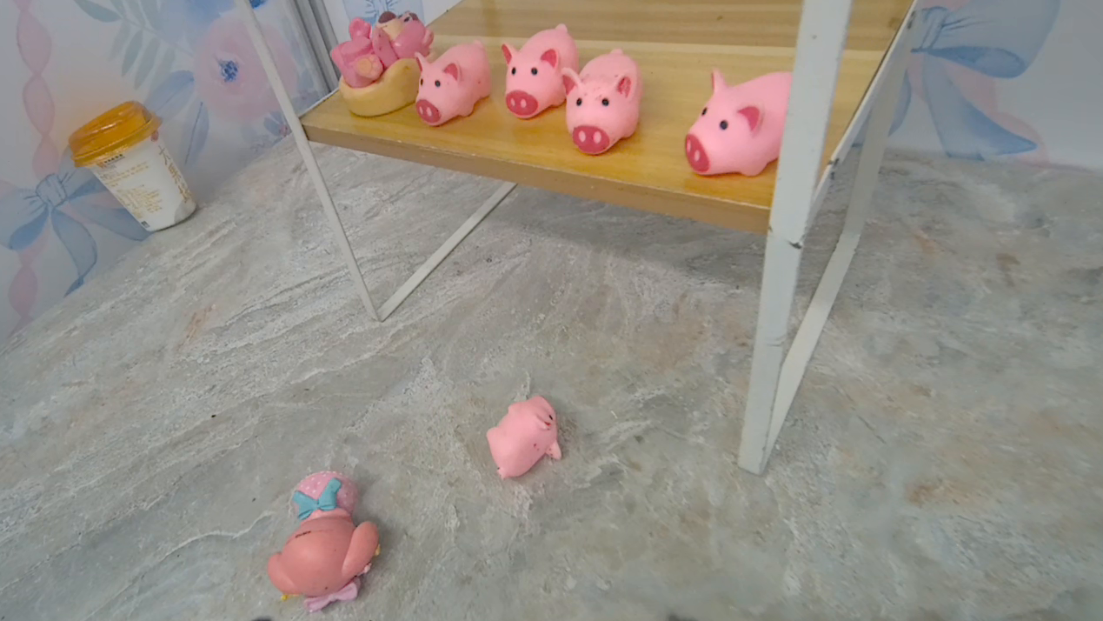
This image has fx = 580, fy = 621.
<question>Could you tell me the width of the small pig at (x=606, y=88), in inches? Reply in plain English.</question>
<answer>My estimate is 1.3 inches.</answer>
